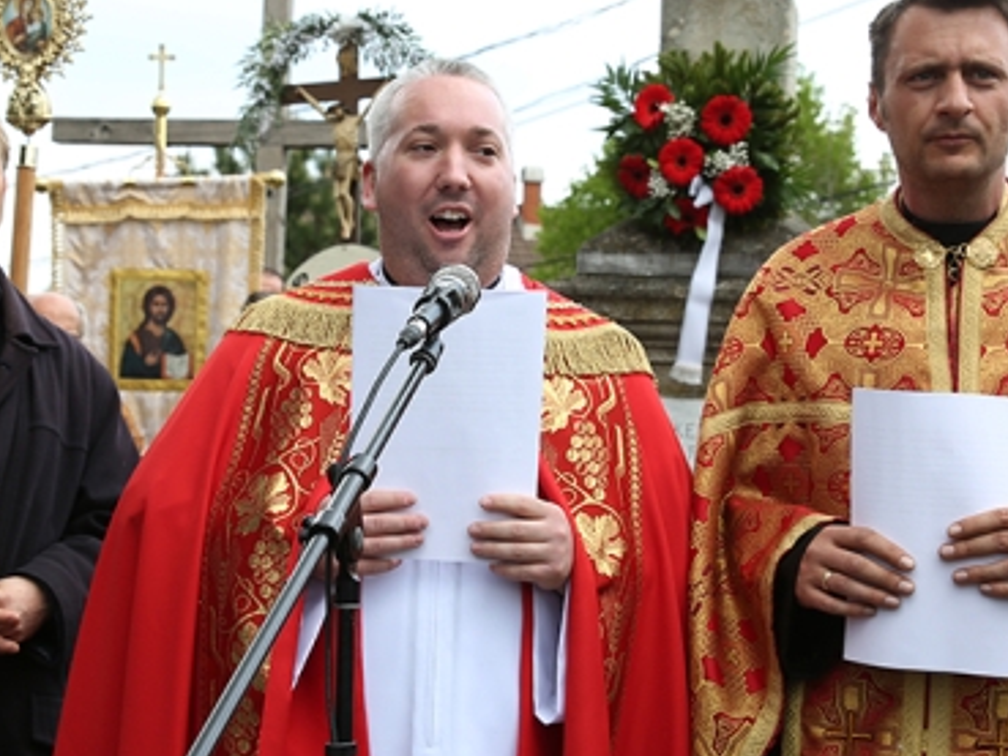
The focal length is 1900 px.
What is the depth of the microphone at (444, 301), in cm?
258.2
